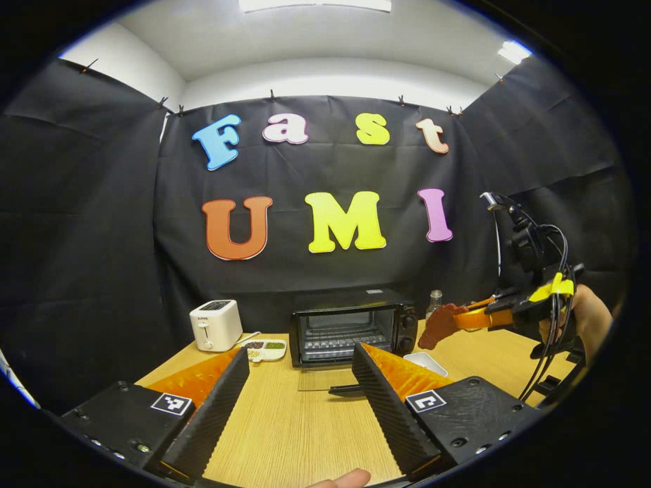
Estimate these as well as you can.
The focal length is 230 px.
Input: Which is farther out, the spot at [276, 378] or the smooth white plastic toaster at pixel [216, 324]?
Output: The more distant is the smooth white plastic toaster at pixel [216, 324].
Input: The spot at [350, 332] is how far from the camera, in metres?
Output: That's 0.641 metres.
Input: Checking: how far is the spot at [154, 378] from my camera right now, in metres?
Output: That's 0.329 metres.
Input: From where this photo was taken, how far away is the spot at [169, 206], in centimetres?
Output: 76.5 centimetres.
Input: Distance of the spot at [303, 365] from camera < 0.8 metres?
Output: yes
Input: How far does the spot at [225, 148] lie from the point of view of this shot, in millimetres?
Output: About 888 millimetres.
